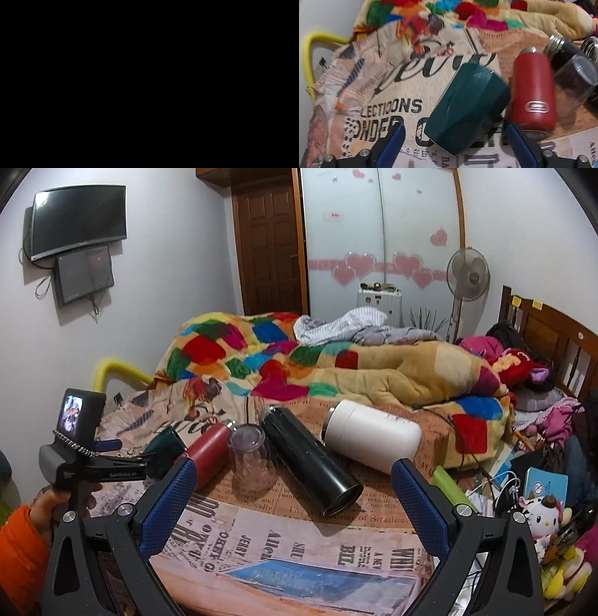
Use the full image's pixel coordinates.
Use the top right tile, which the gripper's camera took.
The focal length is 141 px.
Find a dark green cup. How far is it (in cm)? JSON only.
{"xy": [467, 108], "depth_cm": 12.6}
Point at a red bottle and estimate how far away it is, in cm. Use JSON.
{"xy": [532, 92], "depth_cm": 13.6}
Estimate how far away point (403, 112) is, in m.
0.191
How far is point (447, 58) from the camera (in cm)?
24.6
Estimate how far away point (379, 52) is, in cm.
41.7
